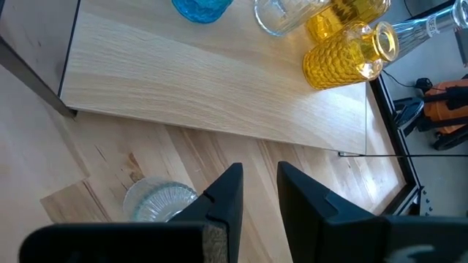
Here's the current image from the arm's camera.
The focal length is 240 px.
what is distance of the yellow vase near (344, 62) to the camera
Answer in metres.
0.273 meters
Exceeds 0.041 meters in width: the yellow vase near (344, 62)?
Yes
